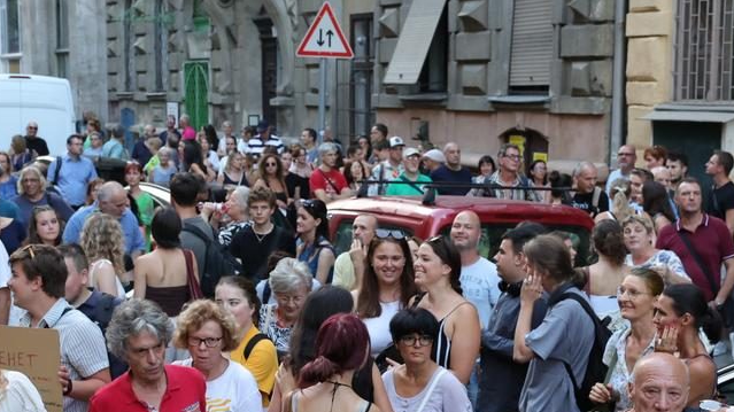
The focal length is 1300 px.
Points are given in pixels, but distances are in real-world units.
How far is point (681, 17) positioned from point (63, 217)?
759 centimetres

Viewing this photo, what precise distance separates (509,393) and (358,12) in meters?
15.7

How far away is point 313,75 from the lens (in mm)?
23226

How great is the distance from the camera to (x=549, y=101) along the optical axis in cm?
1695

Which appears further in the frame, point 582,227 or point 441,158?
point 441,158

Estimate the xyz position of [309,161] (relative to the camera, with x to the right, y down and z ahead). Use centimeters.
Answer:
(-76, -59, 1709)

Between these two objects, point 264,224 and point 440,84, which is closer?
point 264,224

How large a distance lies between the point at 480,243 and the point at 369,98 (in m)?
13.1

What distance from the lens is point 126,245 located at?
1056 centimetres

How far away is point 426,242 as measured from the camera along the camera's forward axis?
6.84 metres

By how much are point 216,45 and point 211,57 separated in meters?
0.44

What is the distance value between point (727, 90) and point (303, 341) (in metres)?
10.1

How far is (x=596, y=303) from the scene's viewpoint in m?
7.51

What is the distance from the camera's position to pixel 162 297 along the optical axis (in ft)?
26.3

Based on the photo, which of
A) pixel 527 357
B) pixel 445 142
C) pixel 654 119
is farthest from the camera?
pixel 445 142

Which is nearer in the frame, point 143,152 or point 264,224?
point 264,224

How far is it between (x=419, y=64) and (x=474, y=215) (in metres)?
11.5

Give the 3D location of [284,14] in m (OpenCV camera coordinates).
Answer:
(-1.51, -3.49, 23.73)

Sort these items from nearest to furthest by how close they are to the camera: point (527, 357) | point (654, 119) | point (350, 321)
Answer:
point (350, 321)
point (527, 357)
point (654, 119)

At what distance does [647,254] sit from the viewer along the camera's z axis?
8.35m

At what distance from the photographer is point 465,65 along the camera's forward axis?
1890 cm

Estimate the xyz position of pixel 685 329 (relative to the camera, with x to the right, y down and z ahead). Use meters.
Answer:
(1.39, 0.54, 5.67)

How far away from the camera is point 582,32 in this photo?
16329 mm
